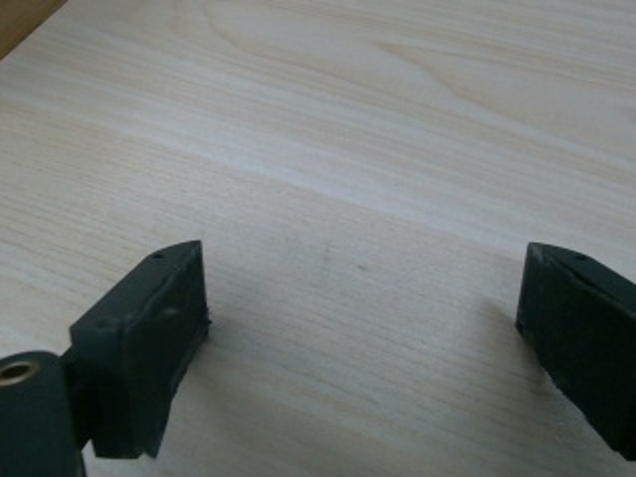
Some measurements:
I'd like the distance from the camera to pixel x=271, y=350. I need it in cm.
Roughly 10.4 cm.
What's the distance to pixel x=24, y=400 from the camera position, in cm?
That's 5.2 cm.
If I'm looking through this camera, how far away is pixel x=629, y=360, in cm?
About 6.3 cm.
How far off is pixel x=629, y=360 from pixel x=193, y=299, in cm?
approx 7.3 cm
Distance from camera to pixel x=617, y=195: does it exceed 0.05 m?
yes
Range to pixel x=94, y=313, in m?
The depth is 0.064 m.
